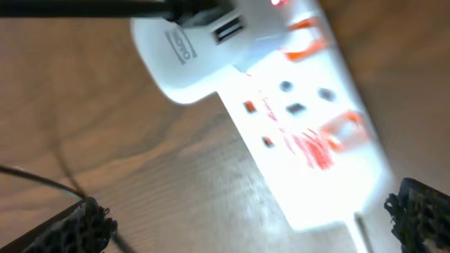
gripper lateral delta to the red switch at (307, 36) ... right by 1.4 inches
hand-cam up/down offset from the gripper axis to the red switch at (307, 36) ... up by 1.7 inches
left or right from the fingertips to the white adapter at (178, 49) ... left
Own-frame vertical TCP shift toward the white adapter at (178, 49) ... up
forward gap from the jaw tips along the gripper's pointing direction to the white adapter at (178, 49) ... 2.1 inches
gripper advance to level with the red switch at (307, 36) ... 3.0 inches
